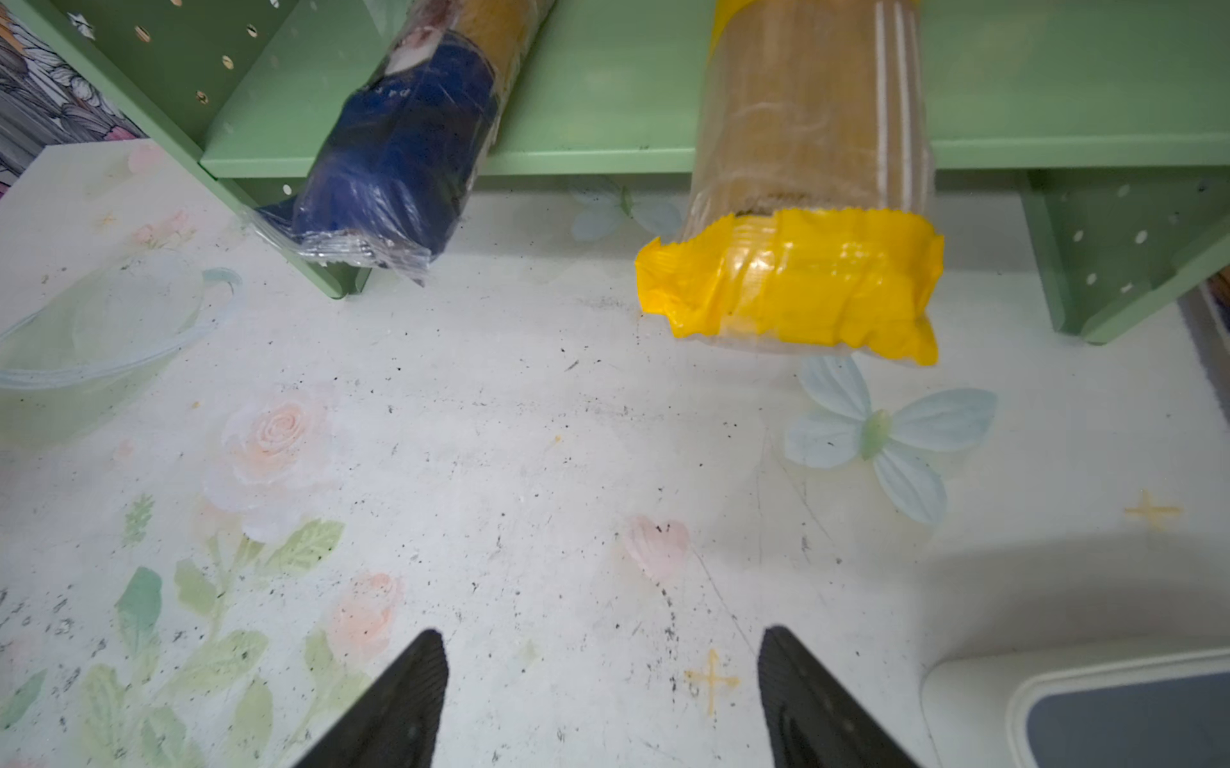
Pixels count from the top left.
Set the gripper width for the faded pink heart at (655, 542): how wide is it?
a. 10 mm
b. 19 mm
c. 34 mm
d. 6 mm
c.
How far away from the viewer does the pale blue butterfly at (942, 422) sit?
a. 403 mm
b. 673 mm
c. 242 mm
c.
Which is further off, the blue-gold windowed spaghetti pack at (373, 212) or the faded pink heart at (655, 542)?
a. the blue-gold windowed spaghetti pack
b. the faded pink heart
b.
